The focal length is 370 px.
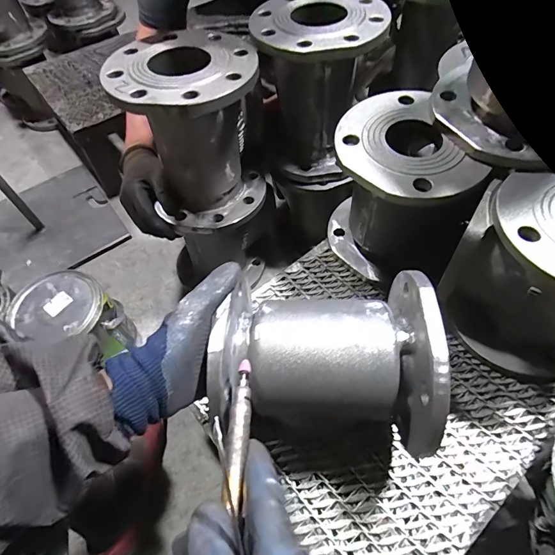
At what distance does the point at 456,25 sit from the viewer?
57.9 centimetres

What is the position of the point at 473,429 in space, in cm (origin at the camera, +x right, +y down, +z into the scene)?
(23.3, 18.0, 43.6)

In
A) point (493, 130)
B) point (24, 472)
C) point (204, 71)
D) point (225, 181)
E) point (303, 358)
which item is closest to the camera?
point (24, 472)

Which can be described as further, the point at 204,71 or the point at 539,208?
the point at 204,71

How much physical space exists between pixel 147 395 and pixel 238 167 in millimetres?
401

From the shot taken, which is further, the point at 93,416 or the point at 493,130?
the point at 493,130

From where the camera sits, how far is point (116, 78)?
45.3 centimetres

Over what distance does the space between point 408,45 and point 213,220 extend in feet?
1.43

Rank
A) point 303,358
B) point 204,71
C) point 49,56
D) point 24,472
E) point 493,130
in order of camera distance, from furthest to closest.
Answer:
point 49,56
point 204,71
point 493,130
point 303,358
point 24,472

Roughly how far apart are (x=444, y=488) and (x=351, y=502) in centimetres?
10.3

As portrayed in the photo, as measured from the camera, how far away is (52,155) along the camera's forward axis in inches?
42.54

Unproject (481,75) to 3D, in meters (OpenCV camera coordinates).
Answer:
(0.218, -0.217, 0.394)

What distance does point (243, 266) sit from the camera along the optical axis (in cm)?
81.2

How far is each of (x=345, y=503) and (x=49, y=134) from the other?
1.25 meters

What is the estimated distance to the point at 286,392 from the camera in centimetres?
33.3

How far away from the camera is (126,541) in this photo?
523mm

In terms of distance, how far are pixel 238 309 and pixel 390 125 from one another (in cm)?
28.3

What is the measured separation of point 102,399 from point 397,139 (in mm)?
464

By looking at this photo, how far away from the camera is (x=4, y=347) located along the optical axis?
0.919 feet

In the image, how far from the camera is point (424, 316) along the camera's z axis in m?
0.31

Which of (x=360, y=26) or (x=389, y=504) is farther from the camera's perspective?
(x=360, y=26)

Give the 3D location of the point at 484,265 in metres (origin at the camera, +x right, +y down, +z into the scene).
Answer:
(0.225, -0.013, 0.398)

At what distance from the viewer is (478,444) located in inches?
16.79
